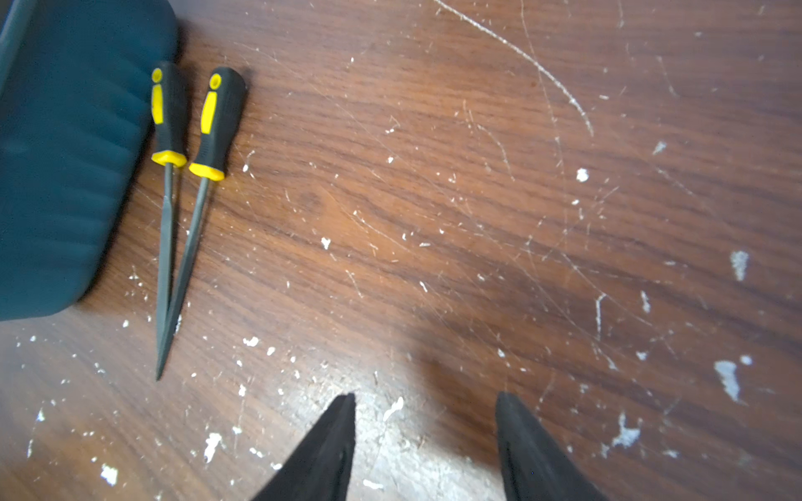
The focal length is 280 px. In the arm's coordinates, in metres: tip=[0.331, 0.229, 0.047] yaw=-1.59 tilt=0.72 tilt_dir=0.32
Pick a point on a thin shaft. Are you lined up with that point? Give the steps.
Thin shaft: at (185, 270)
Spot straight below the gripper: (442, 392)
Error right in the picture ≈ -0.159 m
Error up in the picture ≈ 0.056 m
Picture right, in the arm's axes = (cos(yaw), sin(yaw)) = (cos(-1.59), sin(-1.59)) = (-0.019, -1.000)
Picture up, in the arm's axes = (-sin(yaw), cos(yaw)) = (1.000, -0.019)
Move = error right × picture right + error up × picture up = -0.159 × (-0.019, -1.000) + 0.056 × (1.000, -0.019) = (0.059, 0.158) m
New position = tip + move = (0.331, 0.229) + (0.059, 0.158) = (0.390, 0.387) m
Distance to move = √(0.059² + 0.158²) = 0.169 m
Lined up (within 0.02 m)? 0.169 ≥ 0.02, so no
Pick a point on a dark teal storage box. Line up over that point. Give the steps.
Dark teal storage box: at (82, 51)
Spot straight below the gripper: (442, 392)
Error right in the picture ≈ -0.184 m
Error up in the picture ≈ 0.161 m
Picture right, in the arm's axes = (cos(yaw), sin(yaw)) = (cos(-1.59), sin(-1.59)) = (-0.019, -1.000)
Picture up, in the arm's axes = (-sin(yaw), cos(yaw)) = (1.000, -0.019)
Move = error right × picture right + error up × picture up = -0.184 × (-0.019, -1.000) + 0.161 × (1.000, -0.019) = (0.164, 0.181) m
New position = tip + move = (0.331, 0.229) + (0.164, 0.181) = (0.495, 0.410) m
Distance to move = √(0.164² + 0.181²) = 0.244 m
Already lined up (within 0.02 m)? 0.244 ≥ 0.02, so no
